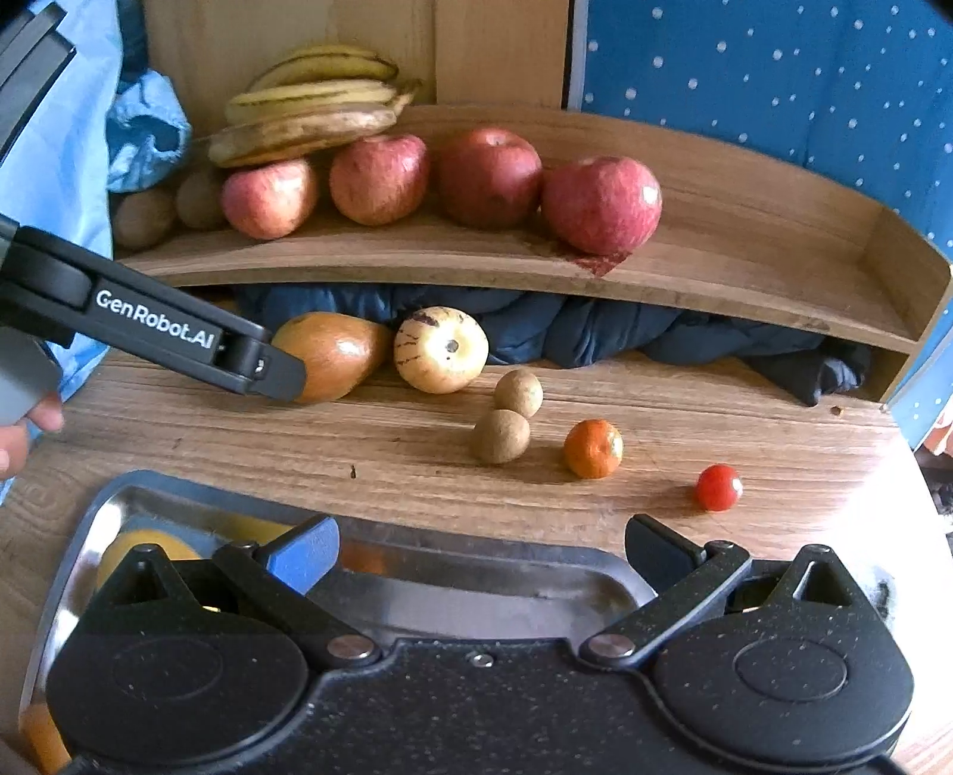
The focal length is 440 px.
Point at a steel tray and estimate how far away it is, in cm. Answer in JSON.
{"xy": [507, 573], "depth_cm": 17.5}
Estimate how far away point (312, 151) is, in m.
0.21
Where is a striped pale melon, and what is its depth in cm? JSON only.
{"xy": [441, 350], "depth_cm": 23.0}
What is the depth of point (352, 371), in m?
0.23
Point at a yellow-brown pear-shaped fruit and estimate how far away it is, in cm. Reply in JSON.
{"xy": [331, 355], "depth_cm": 22.0}
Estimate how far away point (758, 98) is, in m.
0.21
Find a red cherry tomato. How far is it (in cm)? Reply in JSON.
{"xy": [718, 487], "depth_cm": 19.4}
